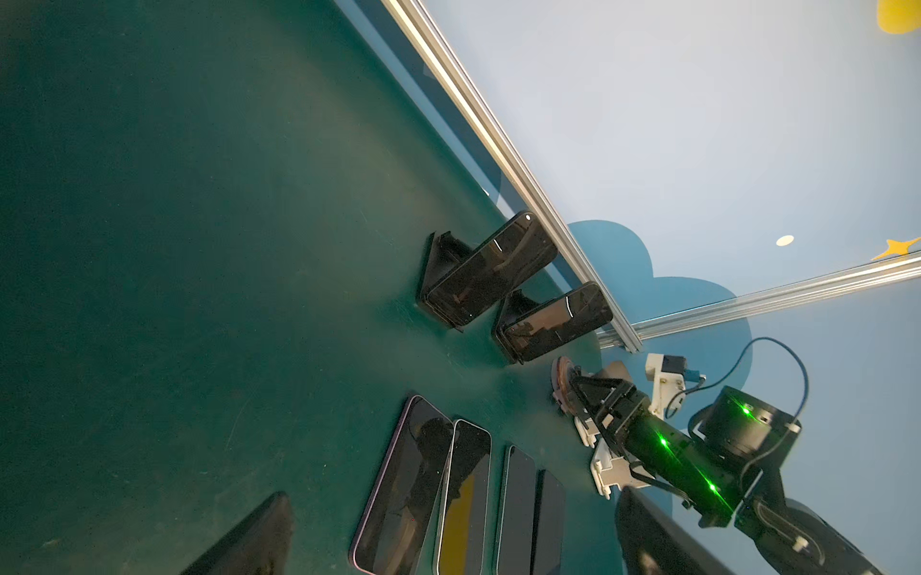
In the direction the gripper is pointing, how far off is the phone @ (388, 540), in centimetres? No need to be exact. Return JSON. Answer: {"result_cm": 10}
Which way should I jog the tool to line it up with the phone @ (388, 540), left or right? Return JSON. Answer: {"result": "left"}
